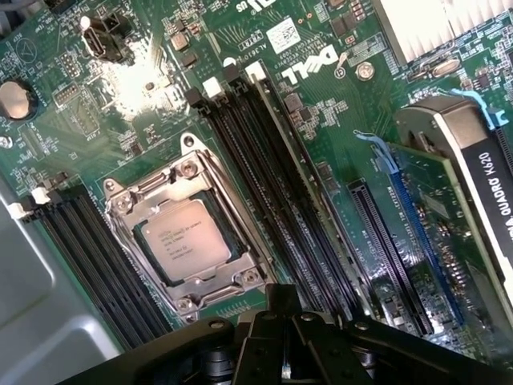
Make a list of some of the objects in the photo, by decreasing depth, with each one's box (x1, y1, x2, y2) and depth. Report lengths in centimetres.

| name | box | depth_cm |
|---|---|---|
| silver CPU processor | [103, 133, 276, 322] | 17.4 |
| green motherboard | [0, 0, 513, 367] | 16.8 |
| silver heatsink | [374, 0, 513, 66] | 13.0 |

